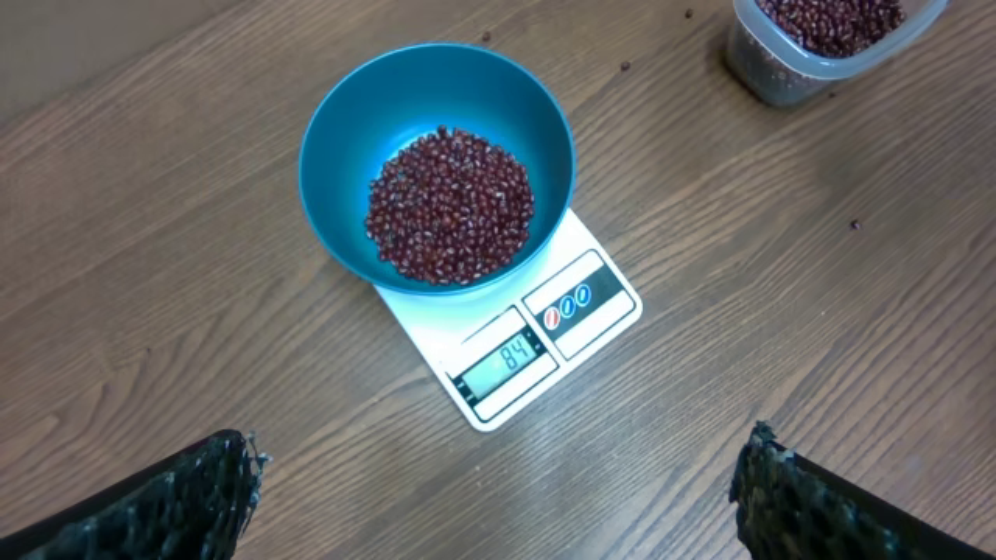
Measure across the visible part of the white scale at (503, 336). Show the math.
Physical size ≈ 15.0 cm
Edge pixels: (429, 363), (600, 245)
Size in pixels = √((600 − 429)² + (363 − 245)²) = 208 px
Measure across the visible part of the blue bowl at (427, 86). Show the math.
Physical size ≈ 16.2 cm
Edge pixels: (437, 44), (437, 293)
Size in pixels = 293 − 44 = 249 px
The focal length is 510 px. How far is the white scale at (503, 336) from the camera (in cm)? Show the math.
Distance = focal length × physical size ÷ size in pixels = 510 × 15.0 ÷ 208 = 36.8 cm
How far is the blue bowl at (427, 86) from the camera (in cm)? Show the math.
Distance = focal length × physical size ÷ size in pixels = 510 × 16.2 ÷ 249 = 33.2 cm
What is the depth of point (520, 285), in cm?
36.6
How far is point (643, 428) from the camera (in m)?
0.363
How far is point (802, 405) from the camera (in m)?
0.368
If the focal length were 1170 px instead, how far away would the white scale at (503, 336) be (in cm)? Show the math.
Distance = focal length × physical size ÷ size in pixels = 1170 × 15.0 ÷ 208 = 84.4 cm
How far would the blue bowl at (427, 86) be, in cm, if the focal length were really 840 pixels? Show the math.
Distance = focal length × physical size ÷ size in pixels = 840 × 16.2 ÷ 249 = 54.7 cm
